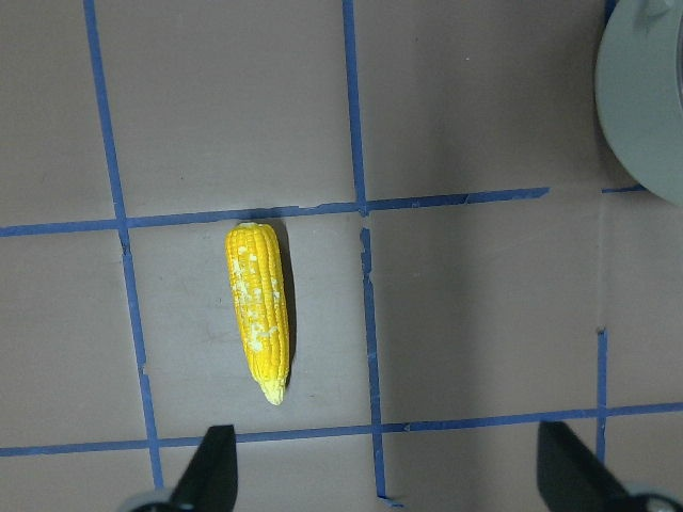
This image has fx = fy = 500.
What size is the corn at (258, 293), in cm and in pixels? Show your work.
Real size ≈ 18.0 cm
Edge pixels: (248, 223), (274, 405)
Size in the image = √((274 − 248)² + (405 − 223)²) = 184 px
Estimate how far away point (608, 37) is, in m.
0.436
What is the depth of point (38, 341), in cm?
50.3
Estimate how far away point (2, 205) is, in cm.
47.8
